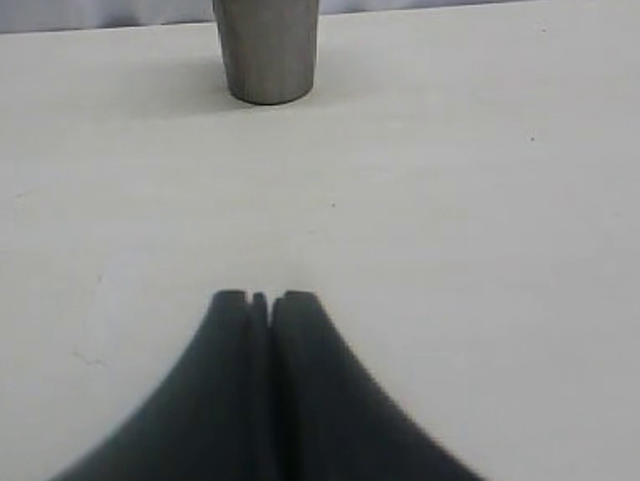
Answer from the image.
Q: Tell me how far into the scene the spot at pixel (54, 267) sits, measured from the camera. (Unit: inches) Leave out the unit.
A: 16.8
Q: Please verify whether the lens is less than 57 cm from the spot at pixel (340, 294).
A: Yes
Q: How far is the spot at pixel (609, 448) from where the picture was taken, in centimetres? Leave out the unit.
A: 32.9
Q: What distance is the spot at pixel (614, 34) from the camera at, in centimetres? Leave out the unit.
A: 60.7
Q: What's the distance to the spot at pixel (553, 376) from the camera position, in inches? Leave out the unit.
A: 14.1
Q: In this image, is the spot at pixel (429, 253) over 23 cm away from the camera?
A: Yes
